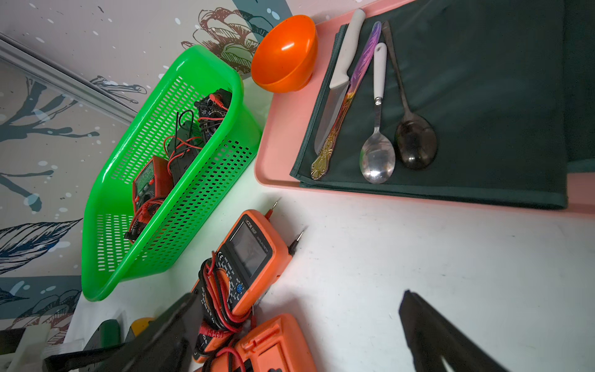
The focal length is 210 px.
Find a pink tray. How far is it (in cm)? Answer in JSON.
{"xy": [292, 106], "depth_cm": 33.4}
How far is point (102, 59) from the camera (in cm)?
51.7
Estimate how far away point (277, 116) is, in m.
0.343
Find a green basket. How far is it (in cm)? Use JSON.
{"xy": [102, 241], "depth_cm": 37.1}
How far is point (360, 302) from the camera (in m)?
0.209
